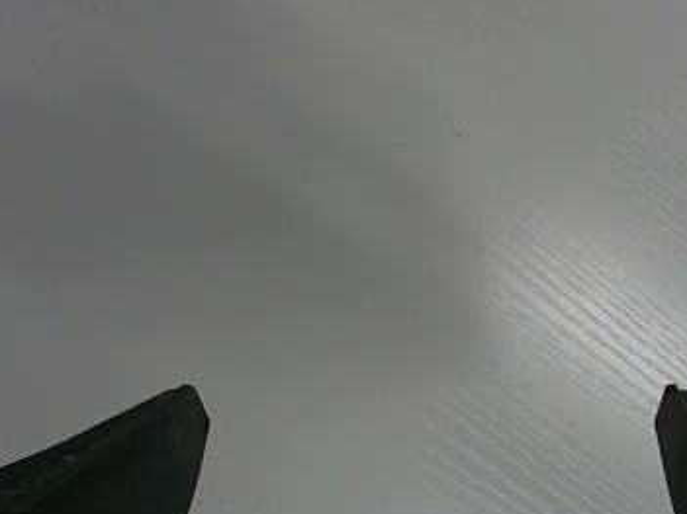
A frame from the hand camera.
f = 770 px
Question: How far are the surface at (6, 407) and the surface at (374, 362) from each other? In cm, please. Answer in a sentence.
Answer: The real-world distance between the surface at (6, 407) and the surface at (374, 362) is approximately 13.3 cm.

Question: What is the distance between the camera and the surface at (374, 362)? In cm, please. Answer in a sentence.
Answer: The scene depth at the surface at (374, 362) is 28.0 cm.

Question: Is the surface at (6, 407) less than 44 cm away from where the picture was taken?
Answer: yes

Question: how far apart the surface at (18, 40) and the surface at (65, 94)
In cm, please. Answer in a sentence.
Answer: The vector from the surface at (18, 40) to the surface at (65, 94) has a length of 2.3 cm.

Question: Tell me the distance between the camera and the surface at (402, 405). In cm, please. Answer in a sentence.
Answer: Along the camera's viewing axis, the surface at (402, 405) is 28.0 cm out.

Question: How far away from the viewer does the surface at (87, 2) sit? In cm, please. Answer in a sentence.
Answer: The estimated depth of the surface at (87, 2) from the camera is 27.6 cm.

